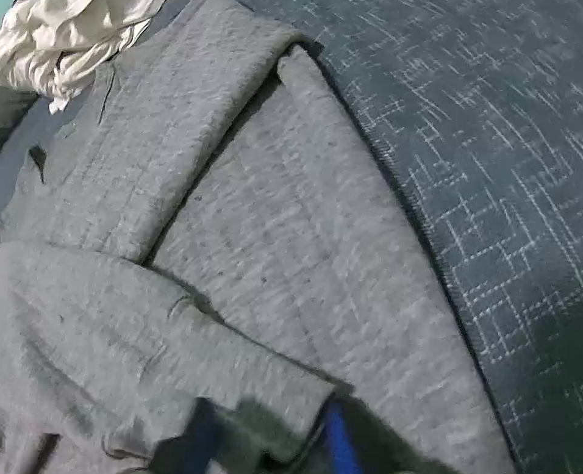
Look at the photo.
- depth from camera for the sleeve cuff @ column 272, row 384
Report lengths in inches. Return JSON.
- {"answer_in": 4.9}
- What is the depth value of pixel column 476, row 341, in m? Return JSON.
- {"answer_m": 0.117}
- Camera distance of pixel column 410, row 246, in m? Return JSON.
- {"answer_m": 0.137}
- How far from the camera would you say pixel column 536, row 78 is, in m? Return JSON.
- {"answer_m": 0.158}
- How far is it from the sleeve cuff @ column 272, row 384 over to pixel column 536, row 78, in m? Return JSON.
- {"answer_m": 0.202}
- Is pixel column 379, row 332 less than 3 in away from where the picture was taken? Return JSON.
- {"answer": false}
